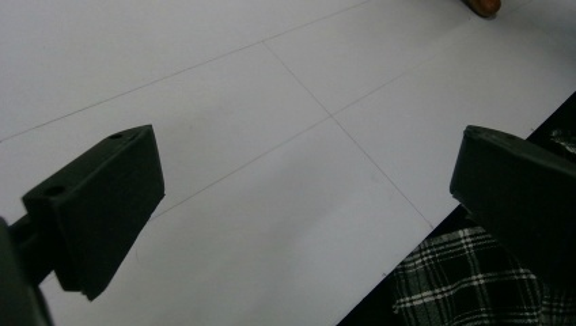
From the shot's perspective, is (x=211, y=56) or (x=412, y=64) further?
(x=412, y=64)

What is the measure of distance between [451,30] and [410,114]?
0.459ft

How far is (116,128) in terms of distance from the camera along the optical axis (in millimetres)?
191

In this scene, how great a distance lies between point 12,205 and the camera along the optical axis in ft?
0.52

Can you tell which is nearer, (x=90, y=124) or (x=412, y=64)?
(x=90, y=124)

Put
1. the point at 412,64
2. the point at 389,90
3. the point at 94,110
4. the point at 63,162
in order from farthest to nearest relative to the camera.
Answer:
1. the point at 412,64
2. the point at 389,90
3. the point at 94,110
4. the point at 63,162

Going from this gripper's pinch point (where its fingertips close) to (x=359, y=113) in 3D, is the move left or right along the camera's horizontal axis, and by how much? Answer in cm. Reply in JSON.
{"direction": "right", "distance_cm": 5.2}

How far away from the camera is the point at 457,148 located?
234 millimetres

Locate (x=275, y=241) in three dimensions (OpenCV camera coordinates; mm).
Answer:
(-8, 46, 175)

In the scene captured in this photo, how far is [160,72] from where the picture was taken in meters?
0.22

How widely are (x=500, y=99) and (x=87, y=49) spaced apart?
13.83 inches

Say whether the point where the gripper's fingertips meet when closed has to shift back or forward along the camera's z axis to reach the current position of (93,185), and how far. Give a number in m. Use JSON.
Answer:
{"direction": "back", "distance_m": 0.048}

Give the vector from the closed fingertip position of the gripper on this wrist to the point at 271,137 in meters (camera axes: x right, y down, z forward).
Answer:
(-0.017, -0.013, 0.101)

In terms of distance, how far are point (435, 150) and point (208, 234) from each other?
0.588 ft

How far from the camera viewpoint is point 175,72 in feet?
0.73

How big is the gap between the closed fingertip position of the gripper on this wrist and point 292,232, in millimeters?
85

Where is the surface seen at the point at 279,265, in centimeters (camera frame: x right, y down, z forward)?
(-0.5, 5.8, 16.8)

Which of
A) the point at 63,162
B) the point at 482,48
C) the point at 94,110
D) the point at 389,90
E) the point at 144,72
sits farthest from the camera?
the point at 482,48

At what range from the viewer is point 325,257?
17.5cm

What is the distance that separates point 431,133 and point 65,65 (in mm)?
278

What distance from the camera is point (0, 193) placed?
0.16 meters

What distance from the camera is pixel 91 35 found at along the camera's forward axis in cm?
22.4

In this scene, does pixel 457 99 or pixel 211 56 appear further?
pixel 457 99

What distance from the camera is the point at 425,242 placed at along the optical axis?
0.668ft

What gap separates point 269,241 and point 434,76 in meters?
0.21

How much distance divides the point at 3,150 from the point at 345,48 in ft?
0.85

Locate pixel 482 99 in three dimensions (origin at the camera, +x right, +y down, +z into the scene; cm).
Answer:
(17.7, -5.8, 26.7)
